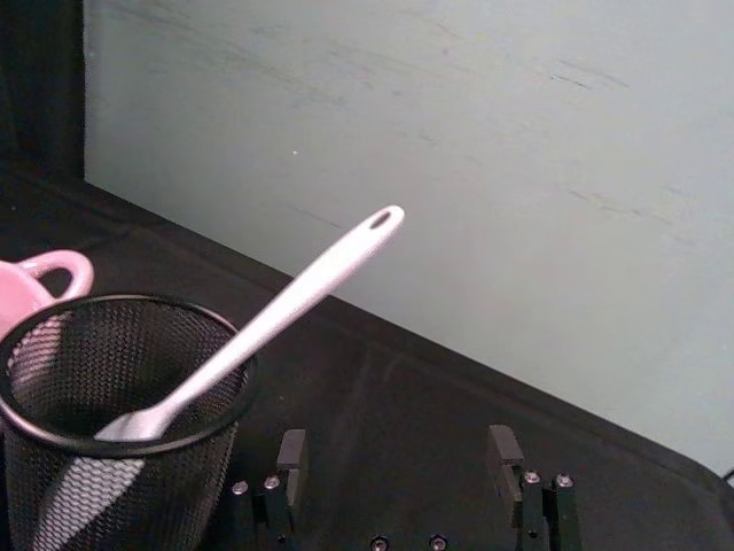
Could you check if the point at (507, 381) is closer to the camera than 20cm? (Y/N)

N.

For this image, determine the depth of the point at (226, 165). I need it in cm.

It's roughly 78.3cm from the lens.

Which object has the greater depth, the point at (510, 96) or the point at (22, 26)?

The point at (22, 26) is the more distant one.

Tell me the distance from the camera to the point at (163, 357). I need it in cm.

It's about 21.6cm away.

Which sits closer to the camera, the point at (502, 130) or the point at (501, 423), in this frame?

The point at (501, 423) is nearer.

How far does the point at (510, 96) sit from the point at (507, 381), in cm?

40.1cm

